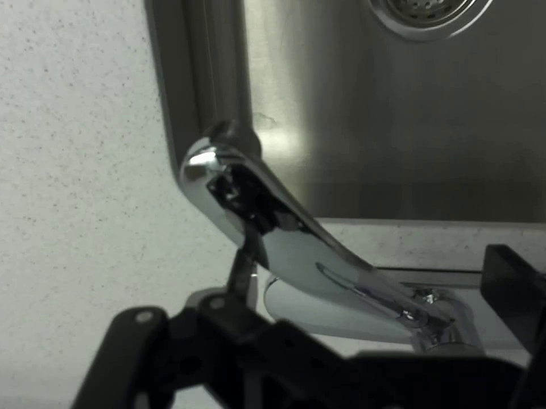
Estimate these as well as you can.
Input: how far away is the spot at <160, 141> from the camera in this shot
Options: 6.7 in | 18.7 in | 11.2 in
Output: 11.2 in
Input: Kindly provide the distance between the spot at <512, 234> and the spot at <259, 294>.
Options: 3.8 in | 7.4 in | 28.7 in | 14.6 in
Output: 7.4 in
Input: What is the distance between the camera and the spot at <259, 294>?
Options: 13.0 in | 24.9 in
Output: 13.0 in
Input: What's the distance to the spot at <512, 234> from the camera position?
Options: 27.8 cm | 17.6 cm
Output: 27.8 cm
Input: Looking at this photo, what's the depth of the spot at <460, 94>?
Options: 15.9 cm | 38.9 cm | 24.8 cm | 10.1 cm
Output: 38.9 cm
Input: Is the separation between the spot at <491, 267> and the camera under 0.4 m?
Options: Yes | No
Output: Yes
